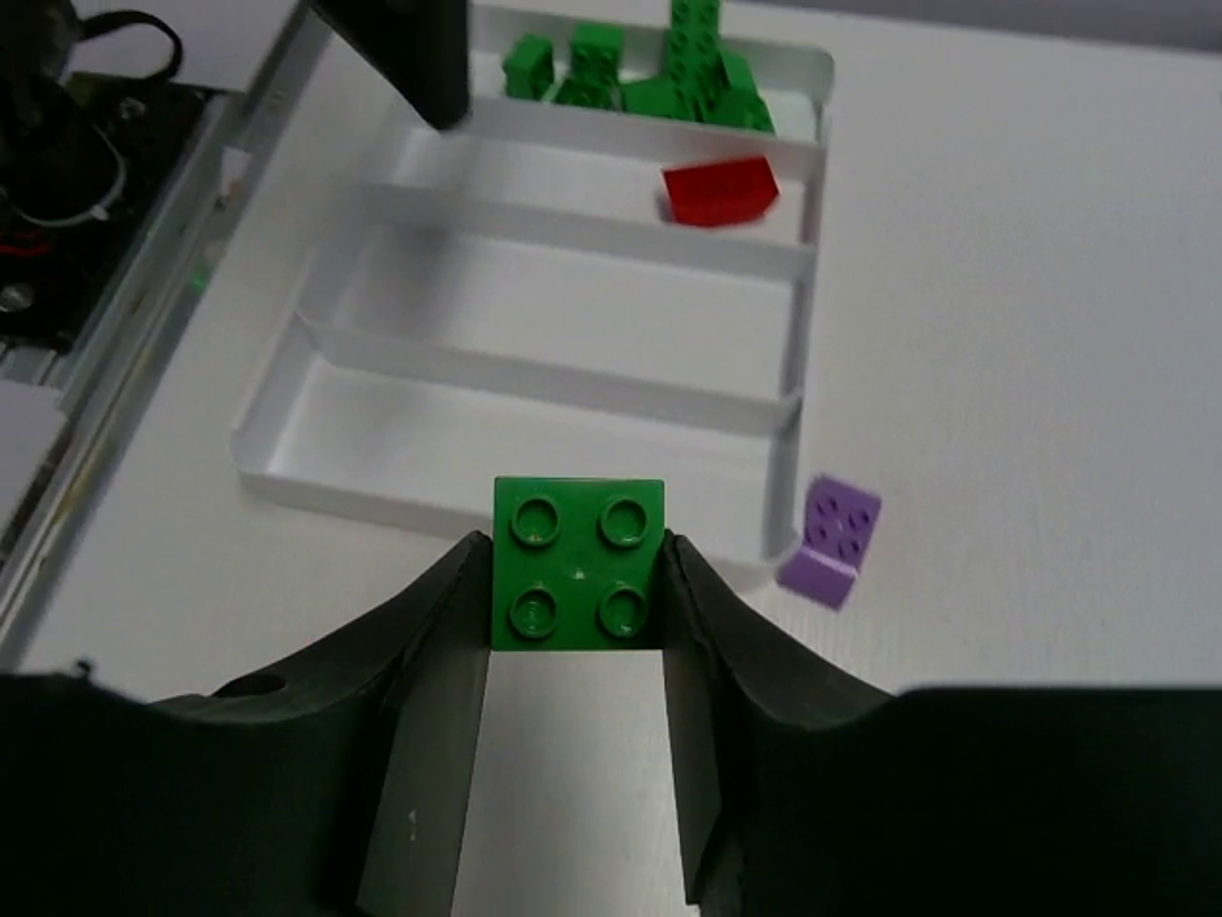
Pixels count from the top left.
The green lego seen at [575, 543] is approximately 2.8 centimetres in width.
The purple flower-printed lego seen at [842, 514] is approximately 2.9 centimetres in width.
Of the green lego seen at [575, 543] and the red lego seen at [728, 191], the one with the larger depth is the red lego.
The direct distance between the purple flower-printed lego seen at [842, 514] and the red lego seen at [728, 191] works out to 20.3 centimetres.
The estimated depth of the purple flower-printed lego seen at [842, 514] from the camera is 35.7 centimetres.
